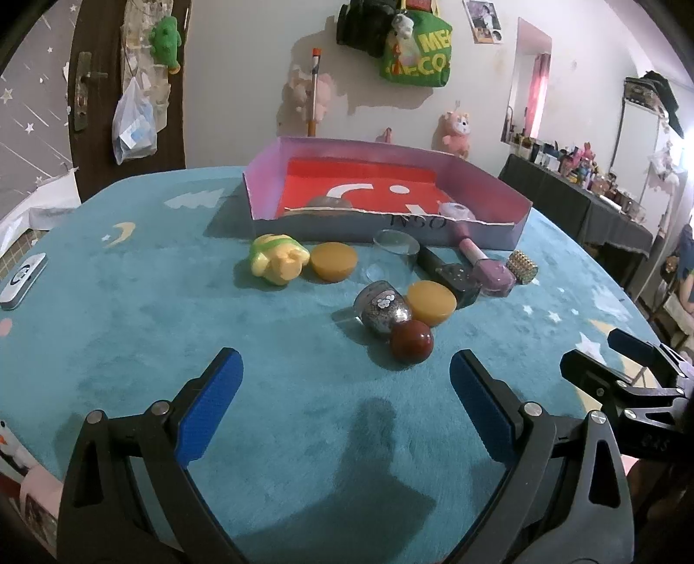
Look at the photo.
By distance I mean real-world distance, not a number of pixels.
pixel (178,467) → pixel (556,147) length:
201 centimetres
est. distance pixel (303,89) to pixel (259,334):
120 centimetres
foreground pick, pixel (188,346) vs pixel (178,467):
pixel (178,467)
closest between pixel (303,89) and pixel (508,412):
pixel (508,412)
